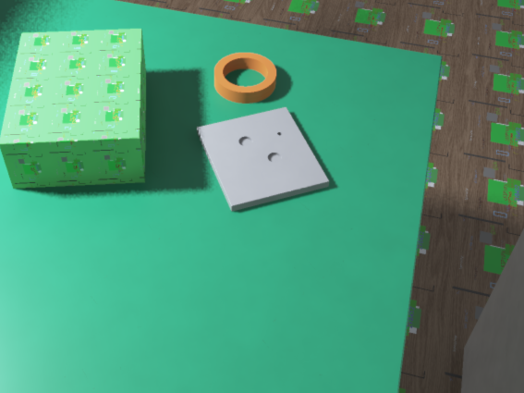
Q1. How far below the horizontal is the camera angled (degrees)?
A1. 49

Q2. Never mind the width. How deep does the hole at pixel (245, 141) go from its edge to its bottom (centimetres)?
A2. 0.5

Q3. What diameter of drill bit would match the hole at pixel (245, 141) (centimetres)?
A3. 2.1

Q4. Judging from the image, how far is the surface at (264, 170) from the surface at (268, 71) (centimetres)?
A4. 21.6

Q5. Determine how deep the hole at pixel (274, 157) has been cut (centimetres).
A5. 0.5

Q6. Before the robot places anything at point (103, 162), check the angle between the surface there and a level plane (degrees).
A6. 90

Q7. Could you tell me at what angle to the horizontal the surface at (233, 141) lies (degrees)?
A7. 1

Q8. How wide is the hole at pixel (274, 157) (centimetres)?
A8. 2.1

